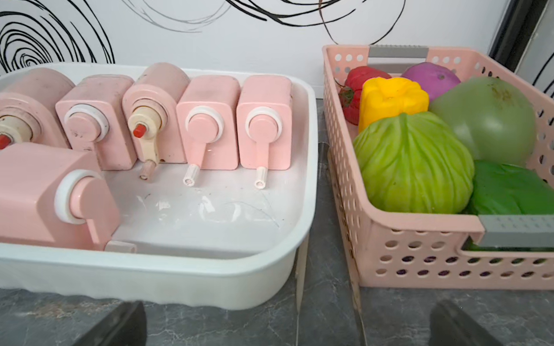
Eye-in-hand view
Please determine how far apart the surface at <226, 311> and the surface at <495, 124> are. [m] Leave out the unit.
0.268
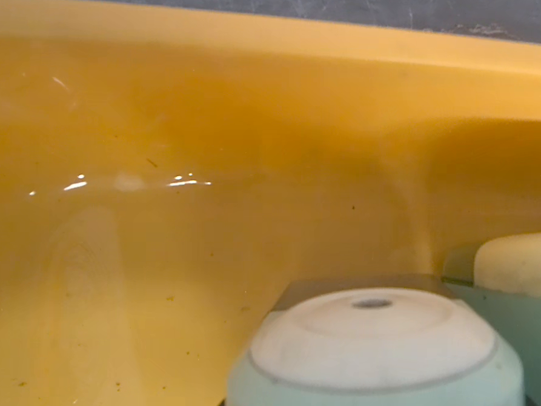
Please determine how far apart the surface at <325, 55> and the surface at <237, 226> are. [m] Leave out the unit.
0.076
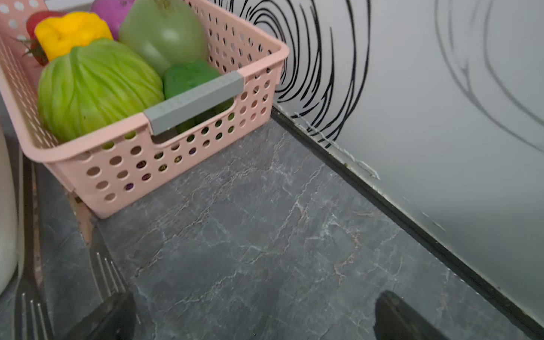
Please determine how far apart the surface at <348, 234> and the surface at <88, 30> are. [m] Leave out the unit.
0.298
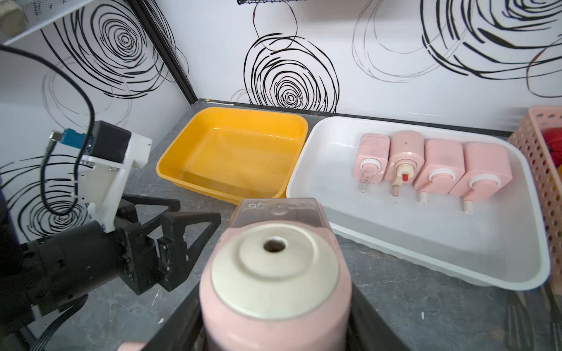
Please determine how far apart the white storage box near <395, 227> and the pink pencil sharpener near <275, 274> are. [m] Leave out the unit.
0.375
